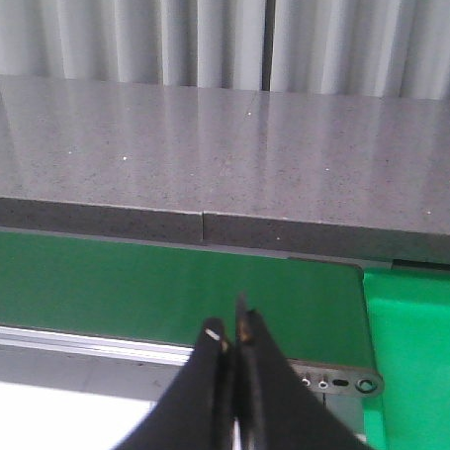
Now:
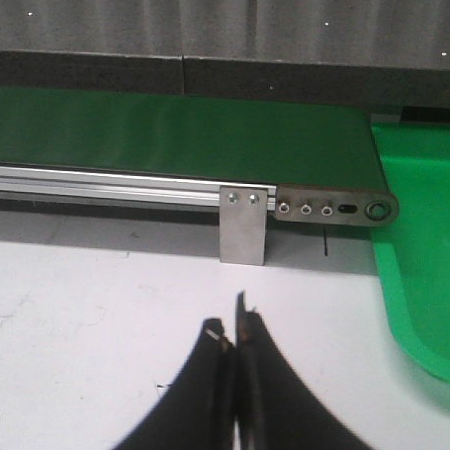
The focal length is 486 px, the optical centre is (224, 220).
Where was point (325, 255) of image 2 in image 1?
hidden
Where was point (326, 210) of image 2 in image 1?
[323, 384]
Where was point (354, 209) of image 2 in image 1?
[346, 383]
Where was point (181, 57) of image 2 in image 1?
[201, 213]
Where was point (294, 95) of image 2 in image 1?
[297, 245]
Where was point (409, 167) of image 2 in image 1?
[400, 311]
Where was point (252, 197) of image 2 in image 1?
hidden
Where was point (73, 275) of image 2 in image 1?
[104, 426]
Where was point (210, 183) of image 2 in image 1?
hidden
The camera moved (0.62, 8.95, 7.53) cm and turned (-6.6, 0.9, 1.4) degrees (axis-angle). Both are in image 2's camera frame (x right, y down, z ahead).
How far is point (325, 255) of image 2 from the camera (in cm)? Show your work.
In image 1: hidden, so can't triangulate
Estimated depth: about 38.2 cm
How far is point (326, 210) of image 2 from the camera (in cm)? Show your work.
In image 1: (323, 384)
Lens distortion: small
Corrected for the turn = (323, 384) rotated by (6.6, -0.9, -1.4) degrees = (315, 321)
Shift in y = 321 - 210 = 111 px
Pixels from centre = 321 - 220 = 101 px
Depth = (focal length * move down - pixels from centre * move ahead) / shift = (486 * 8.95 - 101 * 7.53) / 111 = (4349.7 - 760.53) / 111 = 3589.17 / 111 = 32.3 cm
